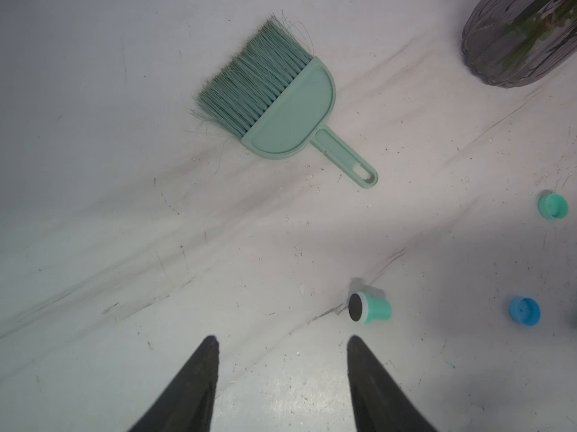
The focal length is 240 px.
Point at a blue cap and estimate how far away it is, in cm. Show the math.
Location: (526, 312)
Edges: (509, 308), (540, 314)
Apparent span = √((540 - 509)² + (314 - 308)²) = 32 px
Physical span ≈ 3.2 cm
Depth = focal length × physical span / apparent span = 240 × 3.2 / 32 = 24.0 cm
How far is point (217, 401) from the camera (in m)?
0.223
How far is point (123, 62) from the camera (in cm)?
25.8
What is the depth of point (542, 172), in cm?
27.3
